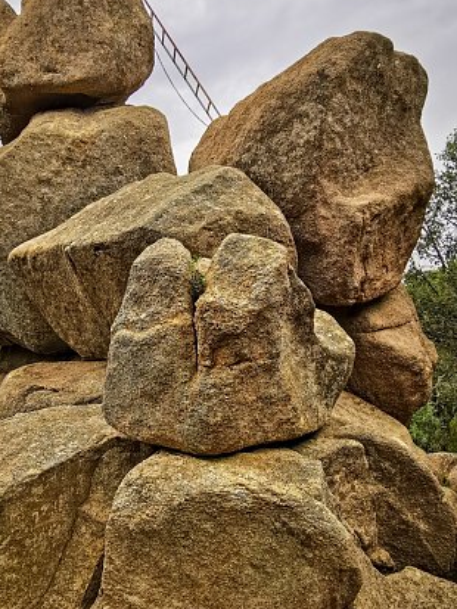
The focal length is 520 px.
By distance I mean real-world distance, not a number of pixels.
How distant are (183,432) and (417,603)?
3492mm

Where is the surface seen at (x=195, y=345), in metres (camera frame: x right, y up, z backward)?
(-0.40, -0.49, -6.10)

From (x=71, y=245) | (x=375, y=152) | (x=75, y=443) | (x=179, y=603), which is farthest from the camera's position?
(x=375, y=152)

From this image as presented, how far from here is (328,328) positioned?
7.69 metres

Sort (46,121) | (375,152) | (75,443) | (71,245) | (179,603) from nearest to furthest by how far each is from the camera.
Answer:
(179,603) < (75,443) < (71,245) < (375,152) < (46,121)

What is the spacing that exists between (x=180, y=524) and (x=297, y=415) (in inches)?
72.8

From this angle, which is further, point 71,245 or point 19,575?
point 71,245

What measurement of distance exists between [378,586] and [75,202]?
9010 millimetres

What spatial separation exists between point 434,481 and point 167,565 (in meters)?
4.53

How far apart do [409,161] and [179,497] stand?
817cm

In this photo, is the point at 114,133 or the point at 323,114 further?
the point at 114,133

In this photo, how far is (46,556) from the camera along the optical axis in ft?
18.8

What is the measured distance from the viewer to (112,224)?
8.55 metres

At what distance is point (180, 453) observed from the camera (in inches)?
234

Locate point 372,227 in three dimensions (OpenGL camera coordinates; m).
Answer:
(2.58, 1.37, -9.71)

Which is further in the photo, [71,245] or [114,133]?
[114,133]

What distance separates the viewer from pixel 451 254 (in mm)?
20073

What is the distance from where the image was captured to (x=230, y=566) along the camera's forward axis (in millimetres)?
5167

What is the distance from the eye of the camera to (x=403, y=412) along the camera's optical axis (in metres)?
10.2

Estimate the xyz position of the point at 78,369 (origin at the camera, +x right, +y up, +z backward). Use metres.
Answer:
(-2.82, -1.22, -9.58)

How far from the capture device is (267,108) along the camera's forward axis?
961cm

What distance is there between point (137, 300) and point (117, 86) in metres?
8.59

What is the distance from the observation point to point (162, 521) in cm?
514
